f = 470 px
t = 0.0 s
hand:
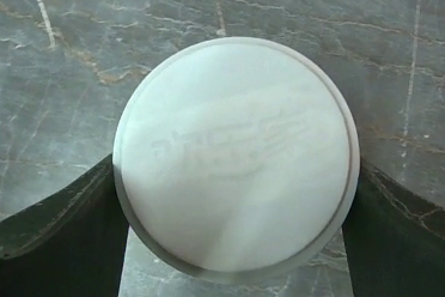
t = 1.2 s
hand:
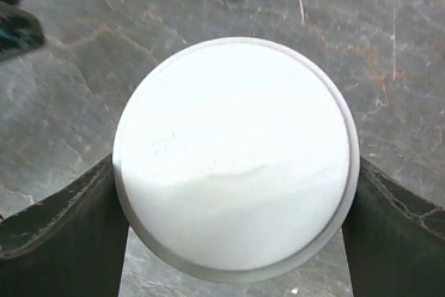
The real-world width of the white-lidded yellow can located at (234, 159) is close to six centimetres.
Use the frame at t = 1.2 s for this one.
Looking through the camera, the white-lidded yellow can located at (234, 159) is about twelve centimetres away.
